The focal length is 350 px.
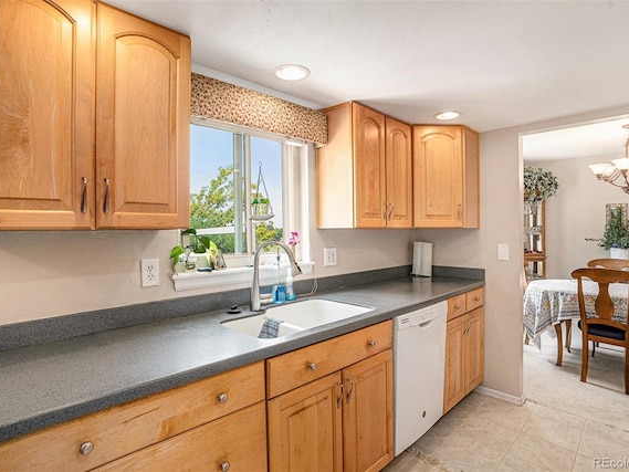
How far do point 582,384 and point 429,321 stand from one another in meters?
1.90

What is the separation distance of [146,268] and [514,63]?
75.7 inches

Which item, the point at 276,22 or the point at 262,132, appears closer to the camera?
the point at 276,22

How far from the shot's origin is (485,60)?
162 centimetres

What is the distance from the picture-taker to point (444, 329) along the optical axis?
7.23ft

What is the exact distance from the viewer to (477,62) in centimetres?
164

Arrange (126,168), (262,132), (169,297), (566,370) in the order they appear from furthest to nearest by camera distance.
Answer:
(566,370), (262,132), (169,297), (126,168)

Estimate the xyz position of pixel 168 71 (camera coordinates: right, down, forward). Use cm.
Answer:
(-56, -63, 136)

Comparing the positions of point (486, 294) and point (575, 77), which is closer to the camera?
point (575, 77)

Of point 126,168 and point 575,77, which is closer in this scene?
point 126,168

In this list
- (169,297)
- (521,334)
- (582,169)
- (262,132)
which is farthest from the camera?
(582,169)

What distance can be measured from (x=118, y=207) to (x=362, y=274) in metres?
1.78

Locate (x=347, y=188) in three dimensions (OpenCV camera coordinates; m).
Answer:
(0.20, -0.29, 2.15)

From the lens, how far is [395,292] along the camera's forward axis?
7.47 ft

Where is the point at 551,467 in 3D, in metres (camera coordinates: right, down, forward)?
(1.28, 1.25, 1.94)

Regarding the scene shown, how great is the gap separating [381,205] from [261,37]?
128 centimetres

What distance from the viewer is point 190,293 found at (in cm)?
170

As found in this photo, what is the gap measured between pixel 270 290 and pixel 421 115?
1.55 meters

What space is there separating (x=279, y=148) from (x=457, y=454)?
2.10m

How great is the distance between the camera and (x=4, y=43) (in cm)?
101

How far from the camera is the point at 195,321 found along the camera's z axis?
159 centimetres

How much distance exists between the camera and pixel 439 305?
214 centimetres

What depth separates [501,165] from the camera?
2.72m
